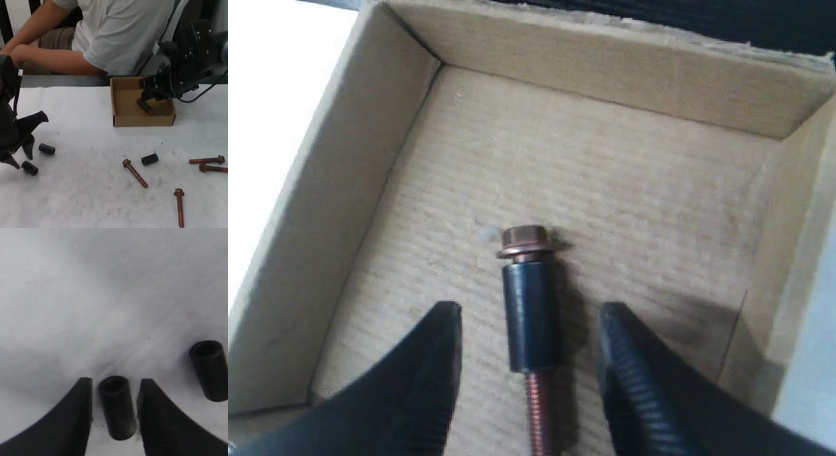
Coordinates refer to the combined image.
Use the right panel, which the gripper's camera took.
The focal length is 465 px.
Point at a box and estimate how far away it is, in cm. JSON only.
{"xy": [342, 190], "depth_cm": 18.0}
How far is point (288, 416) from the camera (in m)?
0.170
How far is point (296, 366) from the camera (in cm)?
17.9
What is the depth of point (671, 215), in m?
0.158
